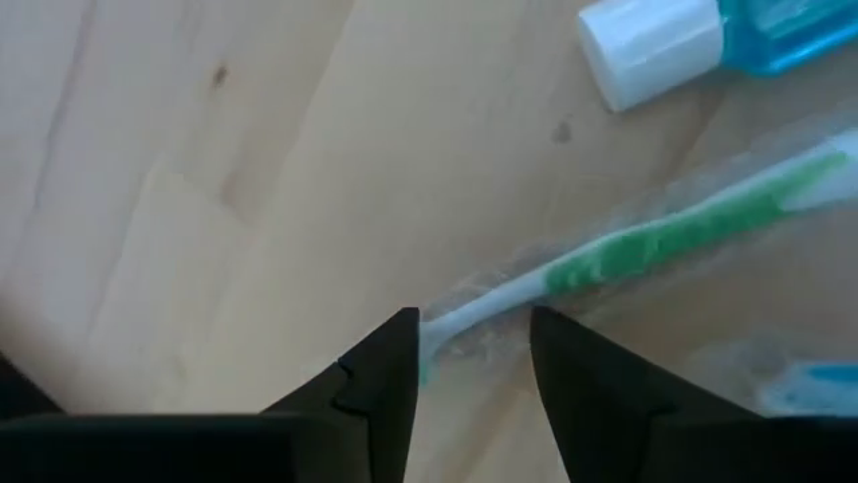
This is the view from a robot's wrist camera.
How much up-down offset separates the green-handled toothbrush seen at (644, 240) from the TCP's approach line in the tool frame?
up 0.024 metres
How far back from the lens is the green-handled toothbrush seen at (644, 240)?
0.096 metres
which way to nudge the arm for the green-handled toothbrush seen at (644, 240), left or right
right
